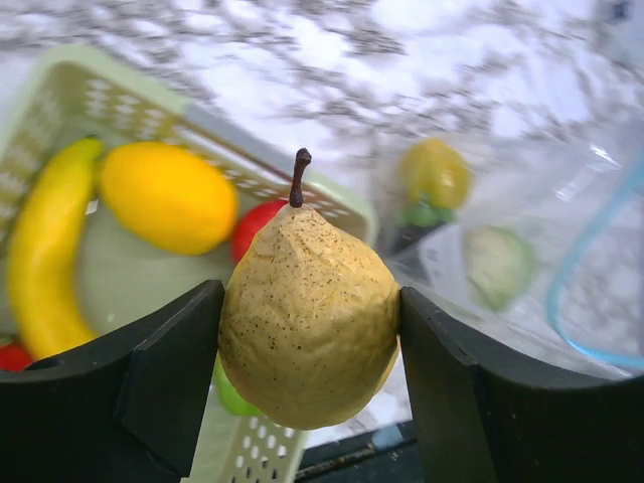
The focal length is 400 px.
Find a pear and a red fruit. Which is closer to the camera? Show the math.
Pear: pixel (309, 346), depth ≈ 11.6 cm
Red fruit: pixel (245, 231), depth ≈ 26.3 cm
Compare the depths: 11.6 < 26.3
Closer: pear
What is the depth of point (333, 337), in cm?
11.7
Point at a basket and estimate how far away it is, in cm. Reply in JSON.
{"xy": [78, 93], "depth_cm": 21.2}
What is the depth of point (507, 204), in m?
0.483
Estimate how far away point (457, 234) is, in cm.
27.8
